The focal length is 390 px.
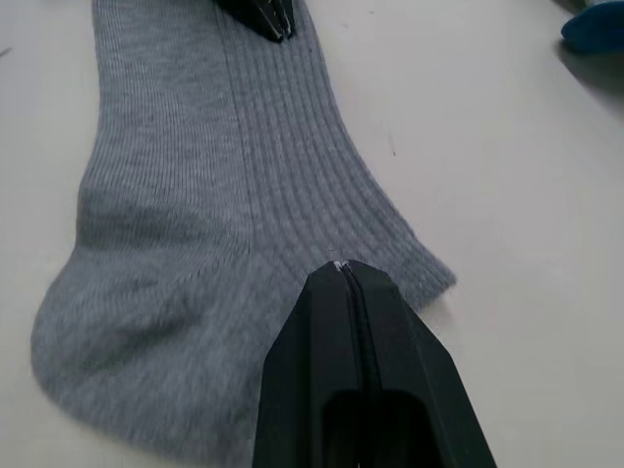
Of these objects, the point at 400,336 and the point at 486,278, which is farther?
the point at 486,278

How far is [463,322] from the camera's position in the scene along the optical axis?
10.3 cm

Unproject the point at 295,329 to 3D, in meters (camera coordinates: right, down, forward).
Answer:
(-0.003, 0.018, 0.073)

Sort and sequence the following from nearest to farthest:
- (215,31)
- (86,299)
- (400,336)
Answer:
(400,336) < (86,299) < (215,31)

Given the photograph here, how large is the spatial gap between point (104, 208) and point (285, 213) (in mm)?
48

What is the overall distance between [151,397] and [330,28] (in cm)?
14.4

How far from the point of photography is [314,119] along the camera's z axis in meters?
0.127

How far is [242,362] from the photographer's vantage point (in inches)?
3.34

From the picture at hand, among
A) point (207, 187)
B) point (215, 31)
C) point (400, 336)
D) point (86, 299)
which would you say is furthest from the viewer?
point (215, 31)

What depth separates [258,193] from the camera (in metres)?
0.113

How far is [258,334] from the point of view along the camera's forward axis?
89 millimetres

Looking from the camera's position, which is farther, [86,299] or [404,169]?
[404,169]

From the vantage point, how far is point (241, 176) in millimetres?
115

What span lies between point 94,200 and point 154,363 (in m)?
0.047

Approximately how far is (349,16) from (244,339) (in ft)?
0.455

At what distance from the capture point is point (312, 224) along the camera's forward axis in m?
0.110

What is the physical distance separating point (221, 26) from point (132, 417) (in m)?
0.131

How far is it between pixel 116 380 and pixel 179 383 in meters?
0.014

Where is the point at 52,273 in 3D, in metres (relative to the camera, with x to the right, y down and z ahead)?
(-0.064, 0.010, 0.093)

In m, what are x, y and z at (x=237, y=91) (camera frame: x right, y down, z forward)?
(-0.025, -0.048, 0.129)

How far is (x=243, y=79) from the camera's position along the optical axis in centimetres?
13.2

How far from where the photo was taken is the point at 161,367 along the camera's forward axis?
8.3 cm

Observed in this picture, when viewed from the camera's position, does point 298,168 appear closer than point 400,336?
No
